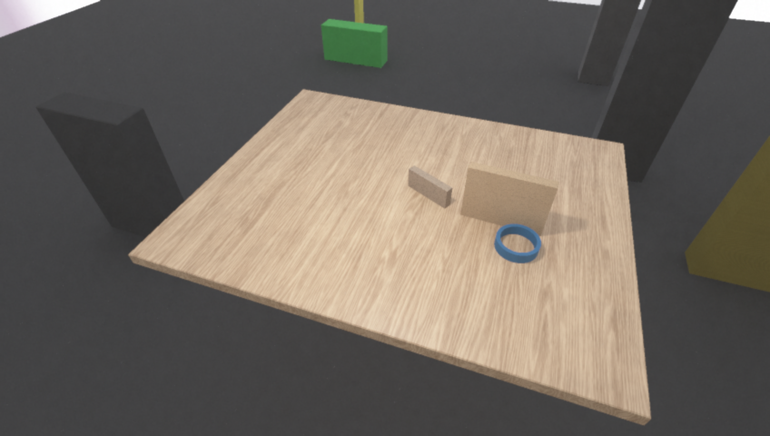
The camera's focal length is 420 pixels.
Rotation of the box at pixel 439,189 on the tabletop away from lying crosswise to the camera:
46°
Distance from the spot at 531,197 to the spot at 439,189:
20.7 cm
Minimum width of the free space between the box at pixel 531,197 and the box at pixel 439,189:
3.1 cm
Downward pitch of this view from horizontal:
44°
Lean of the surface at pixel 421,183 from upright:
1°
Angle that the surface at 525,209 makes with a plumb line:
0°
